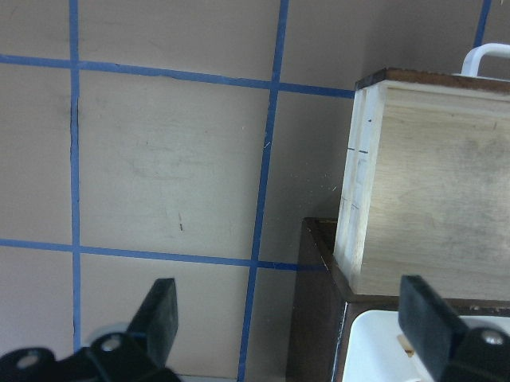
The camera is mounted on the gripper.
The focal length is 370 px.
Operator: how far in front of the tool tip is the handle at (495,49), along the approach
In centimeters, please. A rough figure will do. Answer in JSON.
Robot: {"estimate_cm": 18}
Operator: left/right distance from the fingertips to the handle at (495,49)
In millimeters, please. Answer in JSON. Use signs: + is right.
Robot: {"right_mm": 180}
